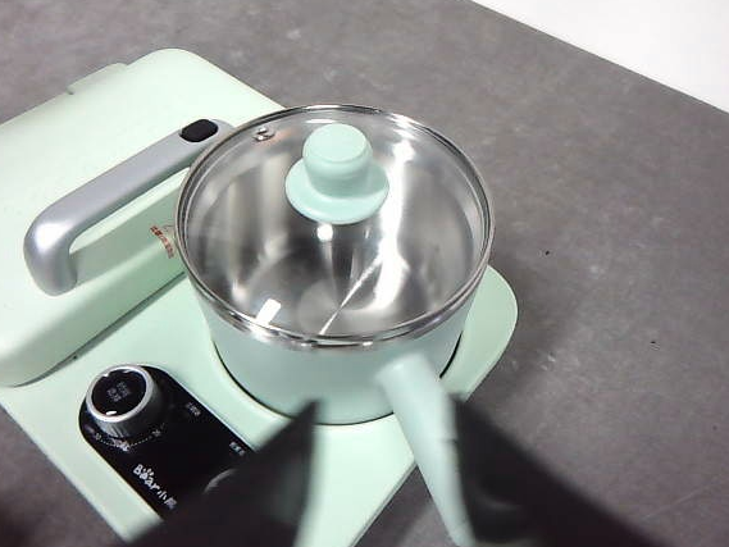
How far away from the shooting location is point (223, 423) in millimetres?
314

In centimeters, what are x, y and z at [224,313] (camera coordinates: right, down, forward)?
(-6.3, 1.8, 26.1)

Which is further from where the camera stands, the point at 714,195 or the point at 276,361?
the point at 714,195

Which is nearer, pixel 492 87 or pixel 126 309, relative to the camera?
pixel 126 309

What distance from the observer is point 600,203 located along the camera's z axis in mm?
505

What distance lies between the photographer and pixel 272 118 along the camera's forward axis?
12.78 inches

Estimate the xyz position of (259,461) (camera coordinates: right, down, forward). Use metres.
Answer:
(-0.017, 0.030, 0.094)

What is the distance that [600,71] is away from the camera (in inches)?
24.71

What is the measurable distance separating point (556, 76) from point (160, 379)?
51.2cm

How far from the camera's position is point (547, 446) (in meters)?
0.37

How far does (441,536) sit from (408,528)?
2.0cm

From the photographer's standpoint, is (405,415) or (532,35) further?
(532,35)

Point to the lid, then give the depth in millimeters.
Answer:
(336, 222), 265 millimeters

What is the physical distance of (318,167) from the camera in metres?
0.26

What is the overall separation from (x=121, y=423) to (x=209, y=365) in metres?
0.06

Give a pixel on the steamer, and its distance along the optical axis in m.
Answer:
(349,358), 0.255 m

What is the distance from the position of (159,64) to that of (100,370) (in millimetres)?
246

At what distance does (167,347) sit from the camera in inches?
13.44

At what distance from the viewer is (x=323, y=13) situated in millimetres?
678
